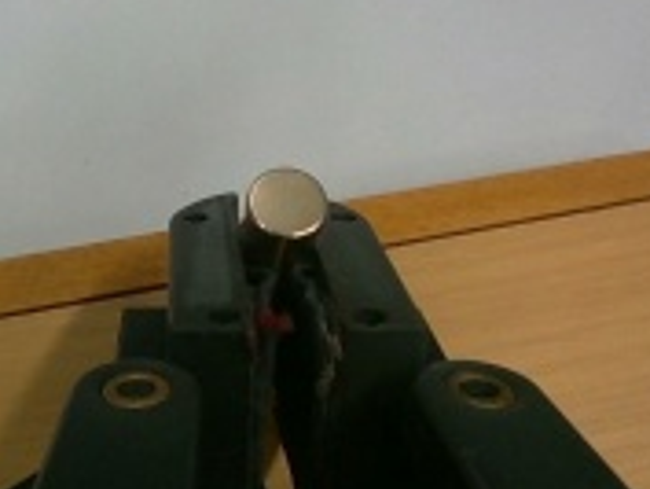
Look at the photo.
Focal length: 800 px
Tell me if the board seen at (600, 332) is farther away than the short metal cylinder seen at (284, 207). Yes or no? yes
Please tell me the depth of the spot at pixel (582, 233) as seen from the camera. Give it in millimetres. 156 millimetres
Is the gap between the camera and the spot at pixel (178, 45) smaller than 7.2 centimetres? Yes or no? no
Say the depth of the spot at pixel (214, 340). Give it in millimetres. 76 millimetres
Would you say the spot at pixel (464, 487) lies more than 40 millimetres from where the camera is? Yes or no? yes
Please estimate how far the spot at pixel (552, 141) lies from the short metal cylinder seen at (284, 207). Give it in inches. 3.7 inches
